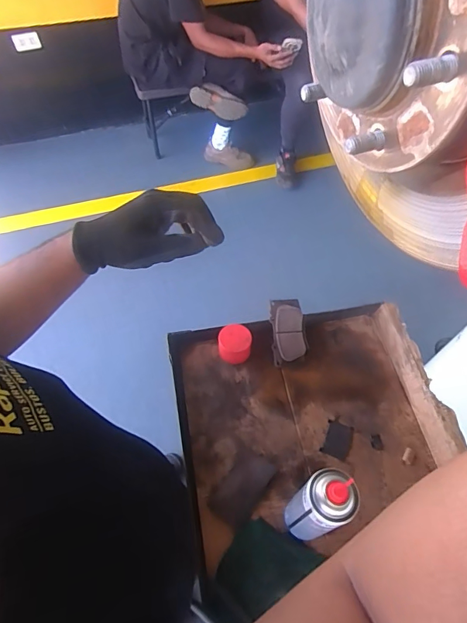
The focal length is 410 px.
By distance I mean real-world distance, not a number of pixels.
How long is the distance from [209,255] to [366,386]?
4.665ft

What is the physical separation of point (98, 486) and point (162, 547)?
15.0cm

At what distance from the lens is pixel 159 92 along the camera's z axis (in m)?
2.173

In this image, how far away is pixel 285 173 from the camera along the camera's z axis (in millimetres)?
2399

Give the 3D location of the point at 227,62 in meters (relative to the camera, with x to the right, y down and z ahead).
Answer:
(-0.027, -1.225, 2.039)

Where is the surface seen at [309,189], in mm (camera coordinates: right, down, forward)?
(427, -683, 2314)

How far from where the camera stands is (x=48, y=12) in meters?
2.100

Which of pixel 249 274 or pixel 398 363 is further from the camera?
pixel 249 274

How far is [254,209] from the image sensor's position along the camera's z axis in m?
2.289

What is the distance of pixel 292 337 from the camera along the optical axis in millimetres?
821

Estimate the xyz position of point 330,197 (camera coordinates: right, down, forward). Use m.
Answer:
(0.522, -0.609, 2.213)

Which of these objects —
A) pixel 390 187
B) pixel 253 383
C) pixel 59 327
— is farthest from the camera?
pixel 59 327

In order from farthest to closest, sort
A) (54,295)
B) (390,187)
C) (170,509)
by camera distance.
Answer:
(170,509)
(54,295)
(390,187)

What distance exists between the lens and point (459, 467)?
24.1cm

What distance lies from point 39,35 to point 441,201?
101.10 inches

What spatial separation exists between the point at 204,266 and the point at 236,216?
0.396 m

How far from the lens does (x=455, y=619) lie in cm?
21.1

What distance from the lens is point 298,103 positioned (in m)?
2.287

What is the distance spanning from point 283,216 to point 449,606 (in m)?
2.122

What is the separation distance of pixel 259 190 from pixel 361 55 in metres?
2.237

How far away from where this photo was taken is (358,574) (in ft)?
0.875

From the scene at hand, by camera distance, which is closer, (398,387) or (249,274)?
(398,387)

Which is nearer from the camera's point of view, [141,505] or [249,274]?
[141,505]
